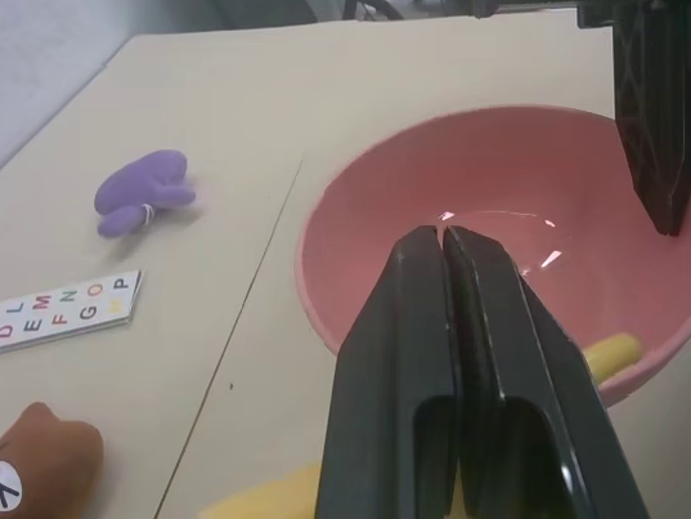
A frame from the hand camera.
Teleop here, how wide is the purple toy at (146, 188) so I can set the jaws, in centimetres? Approx. 9.5 cm.
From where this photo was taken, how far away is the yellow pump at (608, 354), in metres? Approx. 0.106 m.
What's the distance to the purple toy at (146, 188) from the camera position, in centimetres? Approx. 50.3 cm.
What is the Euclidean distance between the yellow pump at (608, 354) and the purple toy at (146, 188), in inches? Approx. 19.7 in.
